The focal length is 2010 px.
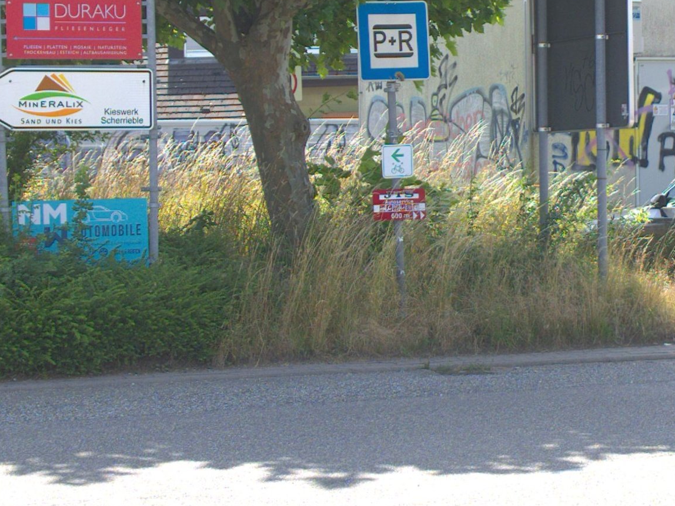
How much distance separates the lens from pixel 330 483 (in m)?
9.67

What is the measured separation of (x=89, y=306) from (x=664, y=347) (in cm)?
432

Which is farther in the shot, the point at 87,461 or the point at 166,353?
the point at 166,353

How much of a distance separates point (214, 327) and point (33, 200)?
7.76 meters

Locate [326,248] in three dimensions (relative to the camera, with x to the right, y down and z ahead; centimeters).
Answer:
(-8, -3, 1433)

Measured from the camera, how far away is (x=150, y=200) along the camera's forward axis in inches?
785

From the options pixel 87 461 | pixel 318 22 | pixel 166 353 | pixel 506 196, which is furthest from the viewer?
pixel 506 196

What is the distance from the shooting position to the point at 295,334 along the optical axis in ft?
46.6

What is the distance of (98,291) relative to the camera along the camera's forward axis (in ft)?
44.4

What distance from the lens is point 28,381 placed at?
42.8 feet

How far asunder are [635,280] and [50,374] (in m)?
4.55

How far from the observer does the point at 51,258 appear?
1399cm

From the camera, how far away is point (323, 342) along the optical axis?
1423 centimetres

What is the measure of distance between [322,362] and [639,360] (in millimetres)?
2292

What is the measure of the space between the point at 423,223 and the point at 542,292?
1.15 metres

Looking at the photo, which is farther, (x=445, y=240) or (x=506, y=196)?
(x=506, y=196)

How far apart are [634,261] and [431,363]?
7.99 ft

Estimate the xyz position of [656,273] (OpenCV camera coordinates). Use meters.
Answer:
(2.47, 0.16, 15.56)

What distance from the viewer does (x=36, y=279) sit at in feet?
45.6

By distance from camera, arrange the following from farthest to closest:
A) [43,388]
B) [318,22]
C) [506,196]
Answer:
[506,196], [318,22], [43,388]

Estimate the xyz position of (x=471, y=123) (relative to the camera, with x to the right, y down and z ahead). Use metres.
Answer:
(1.69, -1.63, 25.48)

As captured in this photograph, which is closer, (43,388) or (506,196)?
(43,388)

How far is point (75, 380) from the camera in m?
13.3
